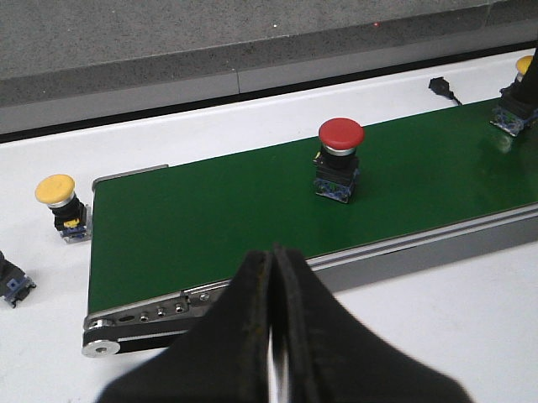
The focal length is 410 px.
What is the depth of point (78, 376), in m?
0.366
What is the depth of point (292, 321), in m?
0.075
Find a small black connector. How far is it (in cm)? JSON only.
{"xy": [440, 86], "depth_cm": 60.7}
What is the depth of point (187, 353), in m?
0.064
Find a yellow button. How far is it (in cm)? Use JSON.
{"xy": [55, 189], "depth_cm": 42.1}
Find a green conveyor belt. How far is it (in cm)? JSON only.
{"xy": [176, 228], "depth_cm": 38.4}
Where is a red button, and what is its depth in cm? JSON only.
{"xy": [340, 133], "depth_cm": 34.7}
